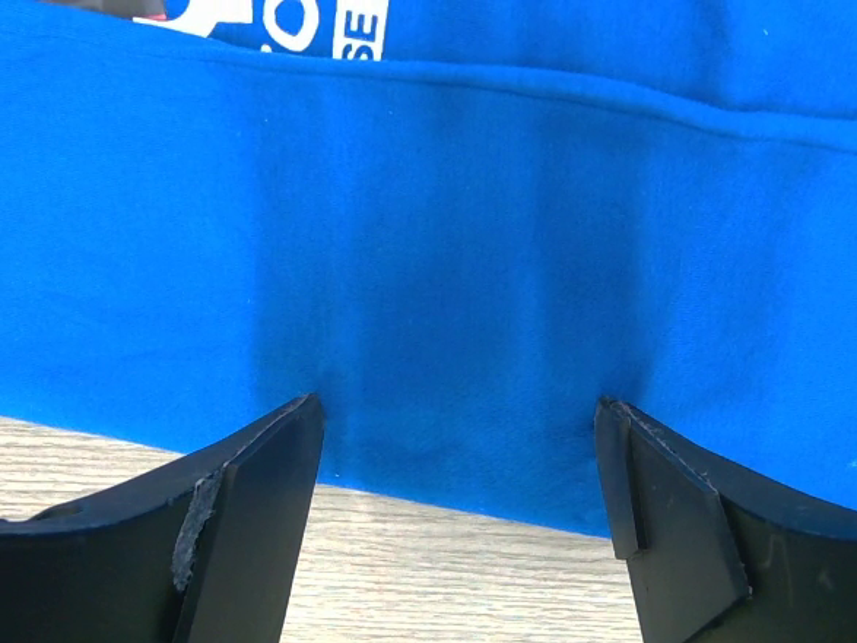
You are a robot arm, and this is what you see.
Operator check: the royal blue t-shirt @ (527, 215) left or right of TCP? right
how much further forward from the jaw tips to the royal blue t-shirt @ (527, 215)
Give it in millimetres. 35 mm
